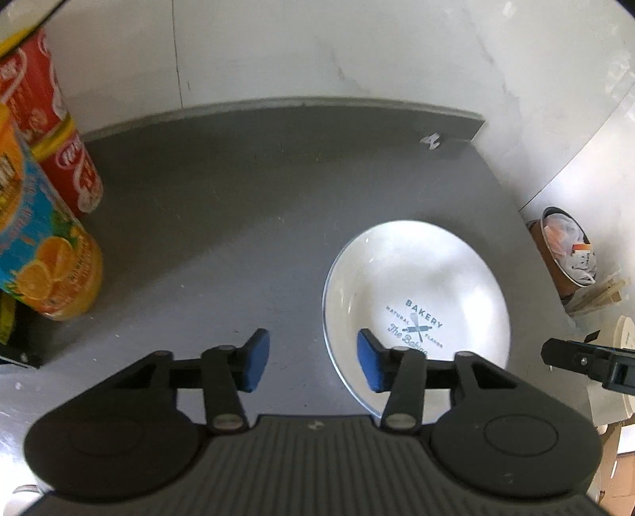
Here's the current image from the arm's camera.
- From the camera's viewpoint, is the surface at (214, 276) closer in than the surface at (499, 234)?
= yep
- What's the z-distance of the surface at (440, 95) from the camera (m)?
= 0.317
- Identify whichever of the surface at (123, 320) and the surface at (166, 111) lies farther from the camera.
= surface at (166, 111)
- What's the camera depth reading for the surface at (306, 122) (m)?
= 0.295
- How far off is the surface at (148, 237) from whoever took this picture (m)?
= 0.231
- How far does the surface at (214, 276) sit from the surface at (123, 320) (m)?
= 0.086
